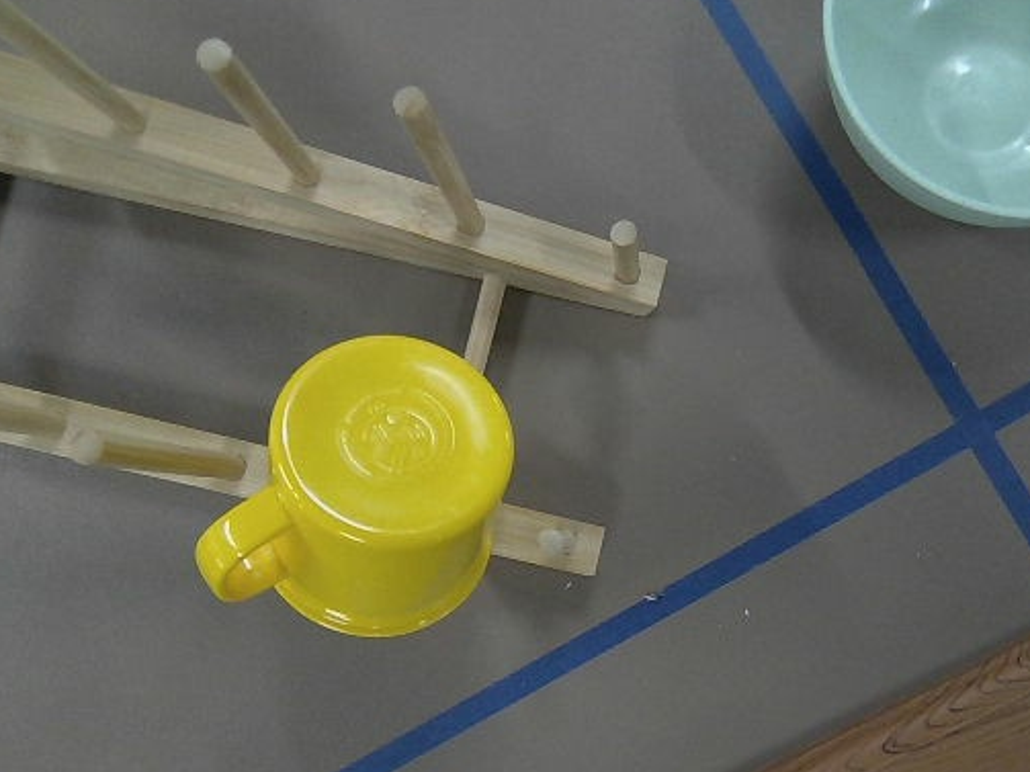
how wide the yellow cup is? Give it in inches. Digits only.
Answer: 2.3
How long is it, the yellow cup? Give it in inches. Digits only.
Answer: 3.7
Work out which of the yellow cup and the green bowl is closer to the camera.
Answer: yellow cup
